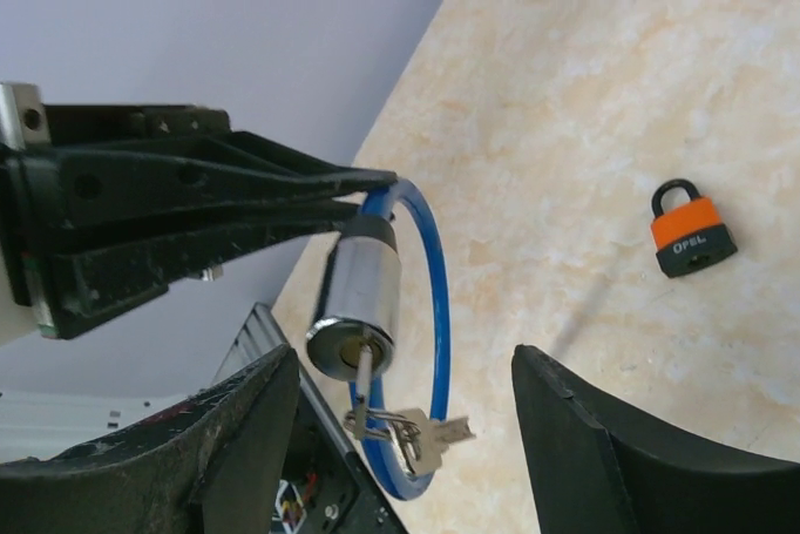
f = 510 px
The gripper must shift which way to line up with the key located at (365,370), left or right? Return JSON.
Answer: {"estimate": "left"}
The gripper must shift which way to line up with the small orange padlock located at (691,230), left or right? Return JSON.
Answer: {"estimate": "right"}
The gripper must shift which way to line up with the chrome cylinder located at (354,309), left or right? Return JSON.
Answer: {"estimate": "left"}
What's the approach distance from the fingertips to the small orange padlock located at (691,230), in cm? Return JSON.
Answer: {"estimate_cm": 16.2}
